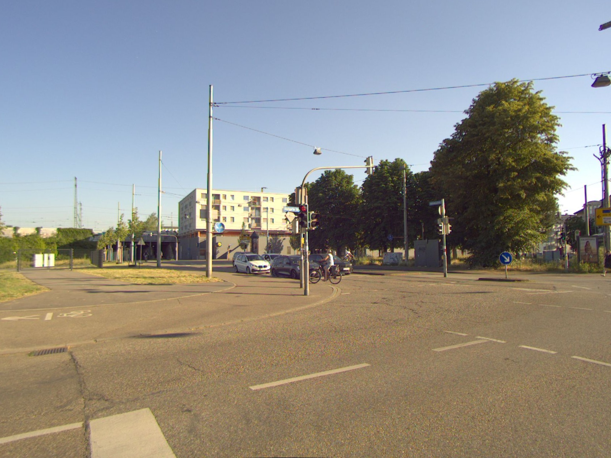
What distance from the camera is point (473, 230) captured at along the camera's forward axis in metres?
39.8

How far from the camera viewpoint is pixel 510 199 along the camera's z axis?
109ft

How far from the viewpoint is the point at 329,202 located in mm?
55074

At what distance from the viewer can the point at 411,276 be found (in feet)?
65.2

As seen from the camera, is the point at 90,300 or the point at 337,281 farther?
the point at 337,281

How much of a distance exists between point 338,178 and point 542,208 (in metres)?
26.1

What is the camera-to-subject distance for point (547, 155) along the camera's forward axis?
3060cm

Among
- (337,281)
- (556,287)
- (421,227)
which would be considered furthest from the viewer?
(421,227)

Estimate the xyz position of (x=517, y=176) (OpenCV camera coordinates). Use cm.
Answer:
(1686, -404, 3071)

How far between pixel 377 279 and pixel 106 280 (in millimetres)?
13061

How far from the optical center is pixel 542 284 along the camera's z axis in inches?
554

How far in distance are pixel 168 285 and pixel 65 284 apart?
4881mm

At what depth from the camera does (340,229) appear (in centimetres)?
5518

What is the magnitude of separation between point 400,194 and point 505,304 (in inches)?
1609

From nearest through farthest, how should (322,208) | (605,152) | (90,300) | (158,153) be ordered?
1. (90,300)
2. (605,152)
3. (158,153)
4. (322,208)

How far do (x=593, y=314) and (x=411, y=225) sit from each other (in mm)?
43547

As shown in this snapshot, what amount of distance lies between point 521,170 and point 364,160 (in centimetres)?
1894

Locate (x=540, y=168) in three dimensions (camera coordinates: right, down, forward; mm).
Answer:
(19245, -4767, 31667)

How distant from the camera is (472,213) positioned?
1344 inches

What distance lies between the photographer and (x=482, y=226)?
112 feet

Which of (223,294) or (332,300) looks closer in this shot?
(332,300)

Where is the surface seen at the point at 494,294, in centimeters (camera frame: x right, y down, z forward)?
(584, 193, 1187)
